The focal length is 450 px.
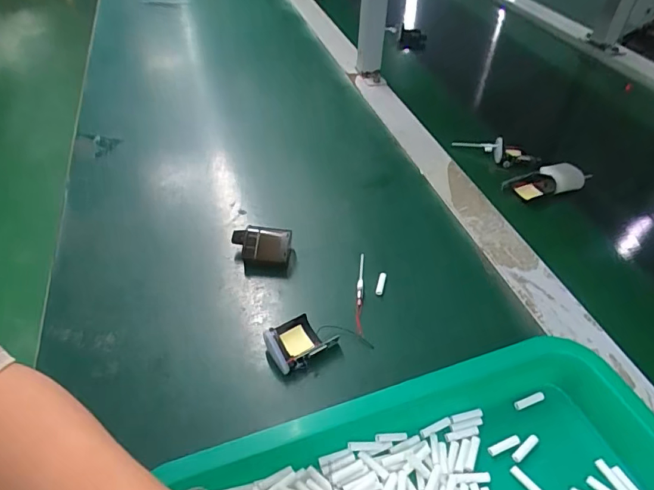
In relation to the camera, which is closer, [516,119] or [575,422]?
[575,422]

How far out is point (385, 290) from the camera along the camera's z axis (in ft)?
1.308

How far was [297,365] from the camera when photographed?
1.120ft

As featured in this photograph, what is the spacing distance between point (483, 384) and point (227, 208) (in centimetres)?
29.6

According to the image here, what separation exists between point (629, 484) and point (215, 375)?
283 mm

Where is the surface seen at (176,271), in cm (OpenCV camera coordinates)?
(-13.7, 2.4, 40.5)

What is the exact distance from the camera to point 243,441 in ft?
0.885

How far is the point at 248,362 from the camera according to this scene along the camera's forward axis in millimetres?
346

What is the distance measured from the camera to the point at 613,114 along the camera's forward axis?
0.896 meters

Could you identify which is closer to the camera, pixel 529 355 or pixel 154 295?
pixel 529 355

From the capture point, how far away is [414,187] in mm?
510

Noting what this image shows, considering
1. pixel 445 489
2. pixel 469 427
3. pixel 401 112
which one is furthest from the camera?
pixel 401 112

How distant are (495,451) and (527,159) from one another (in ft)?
1.264

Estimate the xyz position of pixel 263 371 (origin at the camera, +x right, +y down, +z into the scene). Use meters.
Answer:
(-0.049, 0.097, 0.343)

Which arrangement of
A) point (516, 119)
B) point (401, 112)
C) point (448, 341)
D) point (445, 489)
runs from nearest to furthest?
point (445, 489)
point (448, 341)
point (401, 112)
point (516, 119)

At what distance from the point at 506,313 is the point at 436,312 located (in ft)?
0.191

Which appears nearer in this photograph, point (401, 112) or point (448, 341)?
point (448, 341)

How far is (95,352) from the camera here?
0.342m

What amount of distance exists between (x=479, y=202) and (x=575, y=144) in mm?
592

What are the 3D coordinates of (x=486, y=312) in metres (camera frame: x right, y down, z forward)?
(0.137, 0.059, 0.389)

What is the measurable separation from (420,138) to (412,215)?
14.6 cm

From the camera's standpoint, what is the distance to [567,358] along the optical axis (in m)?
0.317

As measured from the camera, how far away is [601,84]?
853 mm
